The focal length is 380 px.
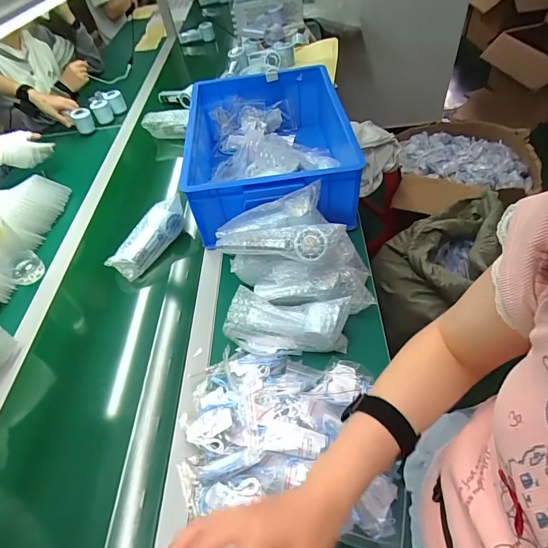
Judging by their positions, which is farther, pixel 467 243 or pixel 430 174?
pixel 430 174

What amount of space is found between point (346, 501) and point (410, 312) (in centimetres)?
84.0

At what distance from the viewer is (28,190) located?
85.0cm

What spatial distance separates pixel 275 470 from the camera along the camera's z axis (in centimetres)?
47.9

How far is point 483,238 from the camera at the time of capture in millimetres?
1043

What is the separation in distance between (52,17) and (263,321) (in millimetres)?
1376

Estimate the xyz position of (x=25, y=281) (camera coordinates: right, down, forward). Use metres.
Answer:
(-0.527, 0.016, 0.806)

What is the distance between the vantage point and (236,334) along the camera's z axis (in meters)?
0.63

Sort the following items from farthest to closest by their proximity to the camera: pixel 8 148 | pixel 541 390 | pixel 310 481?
1. pixel 8 148
2. pixel 310 481
3. pixel 541 390

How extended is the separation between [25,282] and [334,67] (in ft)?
3.98

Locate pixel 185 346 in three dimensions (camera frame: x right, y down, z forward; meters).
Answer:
(-0.160, 0.131, 0.690)

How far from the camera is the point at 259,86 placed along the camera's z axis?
99.1cm

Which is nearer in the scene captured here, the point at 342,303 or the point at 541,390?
the point at 541,390

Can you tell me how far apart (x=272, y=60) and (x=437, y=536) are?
3.893ft

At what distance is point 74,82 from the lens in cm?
126.1

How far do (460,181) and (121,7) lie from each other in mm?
1750

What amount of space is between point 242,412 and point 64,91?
4.143ft

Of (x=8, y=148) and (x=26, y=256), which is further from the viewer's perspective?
(x=8, y=148)

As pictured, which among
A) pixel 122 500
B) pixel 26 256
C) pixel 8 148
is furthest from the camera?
pixel 8 148

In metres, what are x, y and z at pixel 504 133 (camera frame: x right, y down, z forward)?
(0.903, -0.551, 1.490)

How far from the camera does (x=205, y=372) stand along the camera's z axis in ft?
2.06

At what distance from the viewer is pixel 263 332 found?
618 millimetres

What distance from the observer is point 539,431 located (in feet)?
0.71
